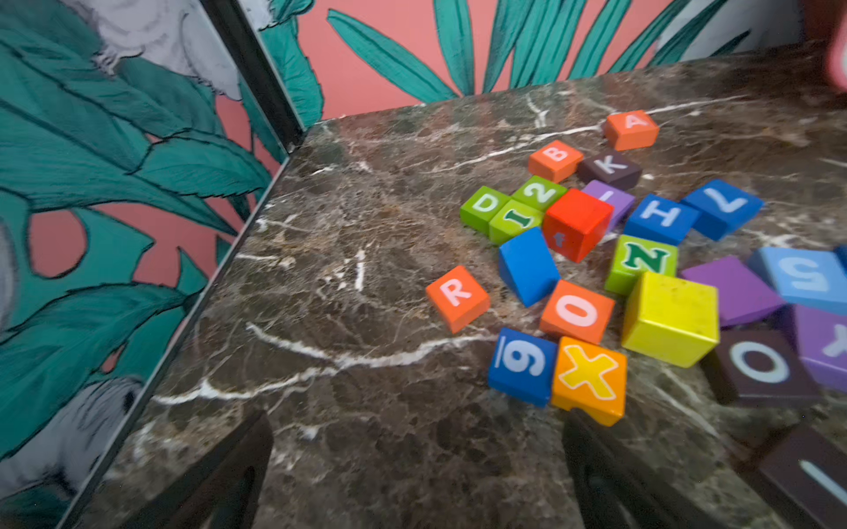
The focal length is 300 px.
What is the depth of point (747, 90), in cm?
26.5
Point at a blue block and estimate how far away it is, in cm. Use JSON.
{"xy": [522, 368], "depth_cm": 15.2}
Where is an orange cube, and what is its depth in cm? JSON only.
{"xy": [457, 294], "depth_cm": 18.6}
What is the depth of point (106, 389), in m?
0.24
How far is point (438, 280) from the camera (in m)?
0.20
